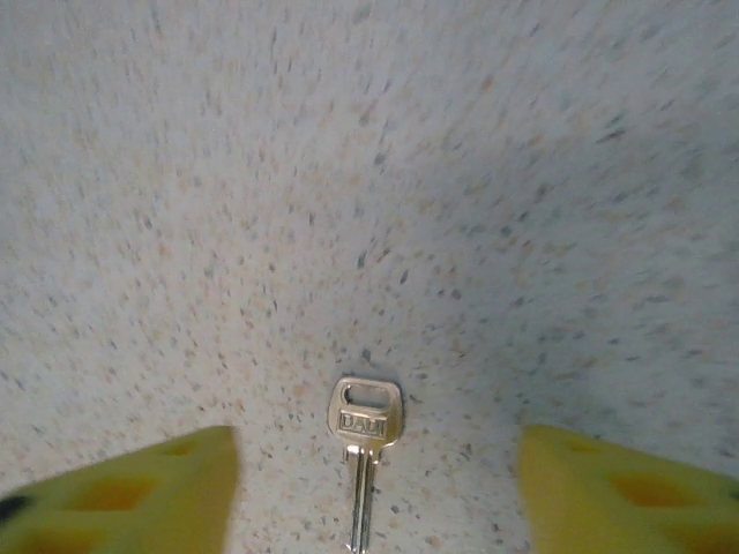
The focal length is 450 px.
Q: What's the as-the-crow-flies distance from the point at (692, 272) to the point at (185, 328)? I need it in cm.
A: 16.8
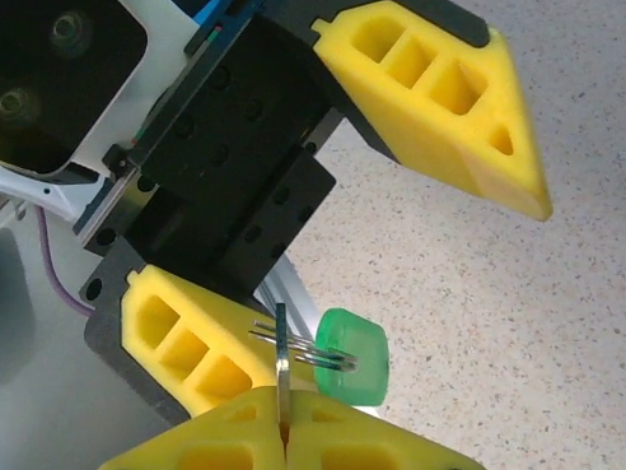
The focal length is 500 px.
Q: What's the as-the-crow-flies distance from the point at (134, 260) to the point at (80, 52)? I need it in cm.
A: 5.1
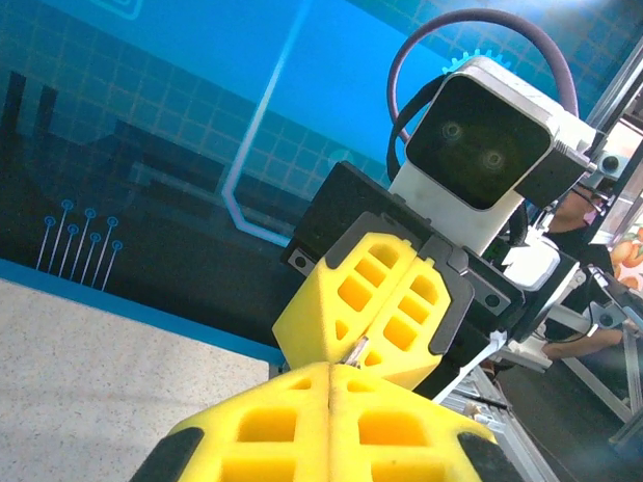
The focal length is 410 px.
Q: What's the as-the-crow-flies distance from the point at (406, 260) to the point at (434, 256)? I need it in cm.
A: 1.5
